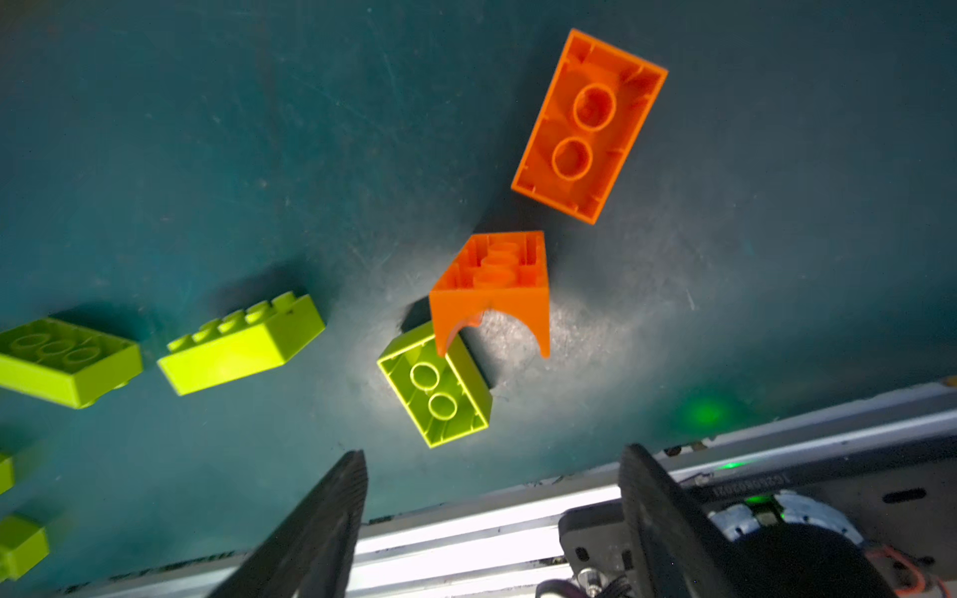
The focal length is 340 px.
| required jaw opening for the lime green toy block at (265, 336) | 28 mm |
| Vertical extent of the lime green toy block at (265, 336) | 33 mm |
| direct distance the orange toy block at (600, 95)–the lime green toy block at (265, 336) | 155 mm |
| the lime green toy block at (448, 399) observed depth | 158 mm |
